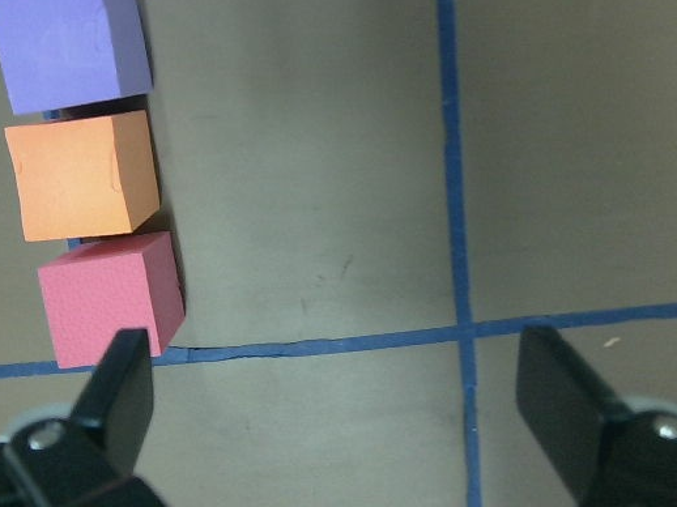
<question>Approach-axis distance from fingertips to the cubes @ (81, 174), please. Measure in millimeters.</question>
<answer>The cubes @ (81, 174): 164 millimeters.</answer>
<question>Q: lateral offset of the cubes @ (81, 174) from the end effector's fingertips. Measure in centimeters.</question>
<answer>Roughly 12.4 centimeters to the left.</answer>
